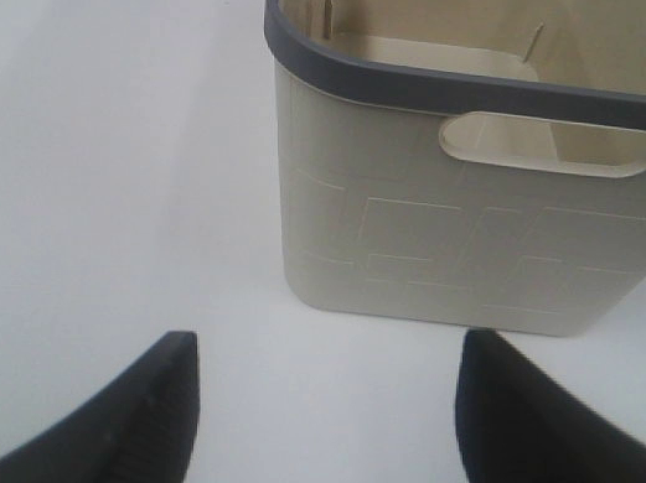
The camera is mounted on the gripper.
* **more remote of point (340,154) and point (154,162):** point (154,162)
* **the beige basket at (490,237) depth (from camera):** 13in
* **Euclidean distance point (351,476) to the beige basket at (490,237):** 6in
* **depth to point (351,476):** 14in
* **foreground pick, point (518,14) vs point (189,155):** point (189,155)
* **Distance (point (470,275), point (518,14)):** 13in
